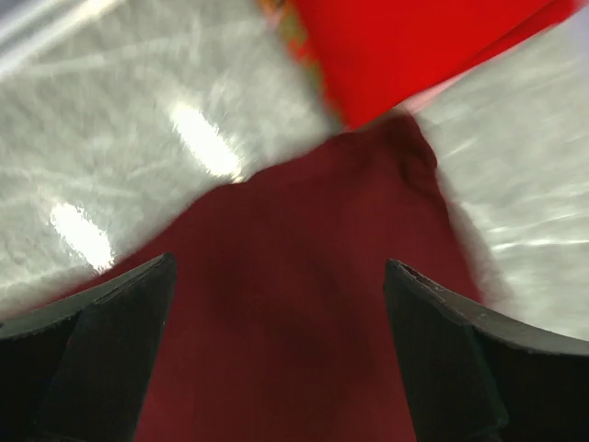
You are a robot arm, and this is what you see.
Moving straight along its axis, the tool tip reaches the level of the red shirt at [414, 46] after 14.5 cm.
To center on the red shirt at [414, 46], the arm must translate right.
